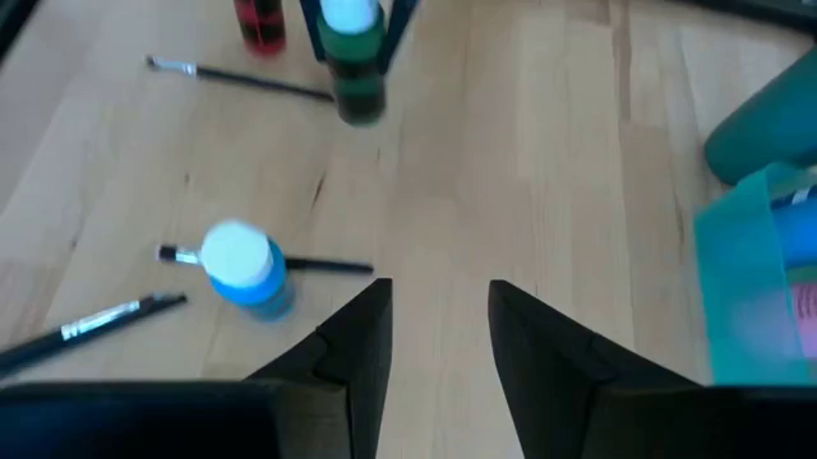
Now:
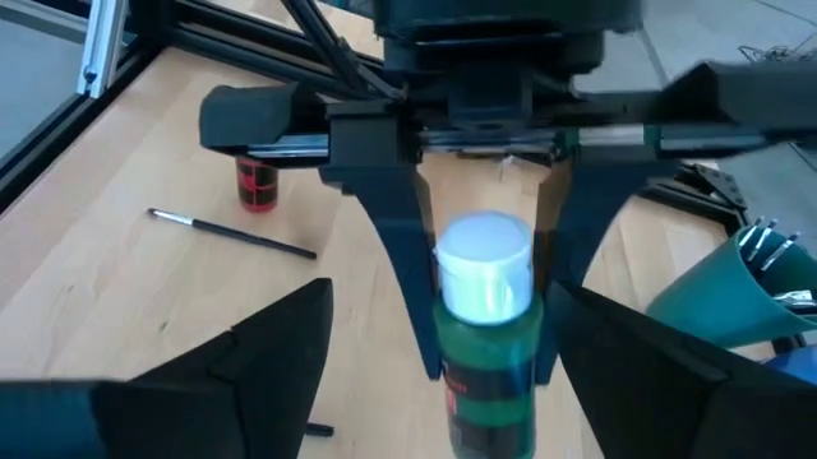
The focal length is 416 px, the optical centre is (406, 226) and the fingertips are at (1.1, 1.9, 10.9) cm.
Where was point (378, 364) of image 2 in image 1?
[411, 204]
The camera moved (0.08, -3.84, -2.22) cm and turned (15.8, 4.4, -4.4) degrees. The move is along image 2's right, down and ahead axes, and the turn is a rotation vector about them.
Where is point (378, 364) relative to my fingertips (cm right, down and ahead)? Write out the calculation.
Same point in image 1: (411, 204)
Lens distortion: small
Without the rotation = (411, 204) rotated by (-15.8, -4.4, 4.4) degrees = (376, 320)
Shift in y = 320 - 364 = -44 px
Pixels from centre = 320 - 226 = 94 px
Depth = (focal length * move down - pixels from centre * move ahead) / shift = (416 * (-3.84) - 94 * (-2.22)) / (-44) = (-1597.44 - (-208.68)) / (-44) = -1388.76 / (-44) = 31.6 cm
Right of the camera = (x - centre x) * depth / focal length = (378 - 406) * 31.6 / 416 = -2.1 cm
Down from the camera = (y - centre y) * depth / focal length = (364 - 226) * 31.6 / 416 = 10.5 cm
From the fingertips = (right, down, depth) - fingertips = (-2.1, 10.5, 31.6) - (1.1, 1.9, 10.9) = (-3.2, 8.6, 20.7) cm
If I closed now, would that point be between the fingertips? no
